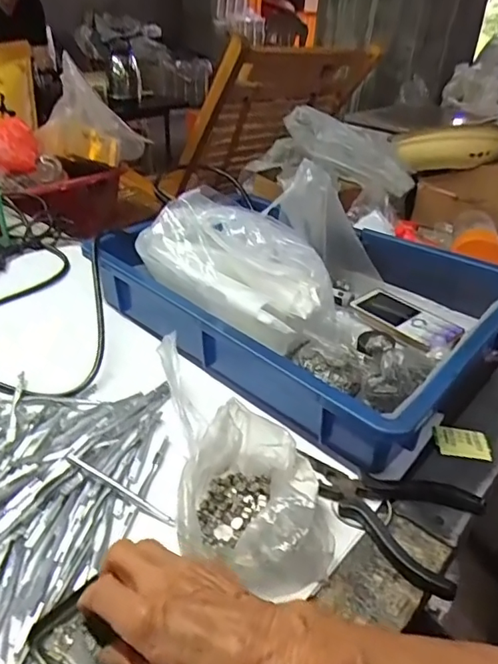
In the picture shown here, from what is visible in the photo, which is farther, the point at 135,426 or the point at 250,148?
the point at 250,148

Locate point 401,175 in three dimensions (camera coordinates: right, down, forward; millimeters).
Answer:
(273, -280, 942)

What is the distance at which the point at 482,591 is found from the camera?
3.434 feet

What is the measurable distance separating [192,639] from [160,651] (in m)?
0.018

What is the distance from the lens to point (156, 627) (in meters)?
0.262

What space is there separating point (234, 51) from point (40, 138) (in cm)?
57.4

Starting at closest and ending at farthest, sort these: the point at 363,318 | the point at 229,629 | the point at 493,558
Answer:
the point at 229,629 < the point at 363,318 < the point at 493,558

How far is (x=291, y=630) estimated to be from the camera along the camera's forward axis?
26.6 cm

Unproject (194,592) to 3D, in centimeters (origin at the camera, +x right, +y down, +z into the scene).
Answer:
(-2.9, 14.0, 28.1)

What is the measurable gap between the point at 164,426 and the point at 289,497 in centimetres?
14.6

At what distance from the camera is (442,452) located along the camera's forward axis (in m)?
0.460

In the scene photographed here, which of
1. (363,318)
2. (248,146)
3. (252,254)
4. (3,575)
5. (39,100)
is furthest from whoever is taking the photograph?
(248,146)

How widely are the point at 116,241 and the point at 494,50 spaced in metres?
1.809

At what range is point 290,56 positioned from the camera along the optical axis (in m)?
1.516

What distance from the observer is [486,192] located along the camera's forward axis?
0.908 m

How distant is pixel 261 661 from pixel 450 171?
0.831 metres

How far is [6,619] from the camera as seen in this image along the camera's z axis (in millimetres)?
319

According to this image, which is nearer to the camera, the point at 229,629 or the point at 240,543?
the point at 229,629

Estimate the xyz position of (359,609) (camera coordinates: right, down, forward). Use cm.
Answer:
(7.2, 18.1, 34.1)

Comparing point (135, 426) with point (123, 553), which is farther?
point (135, 426)

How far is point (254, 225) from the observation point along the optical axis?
53.7cm

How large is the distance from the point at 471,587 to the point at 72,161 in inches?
46.80

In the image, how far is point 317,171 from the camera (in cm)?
59.4
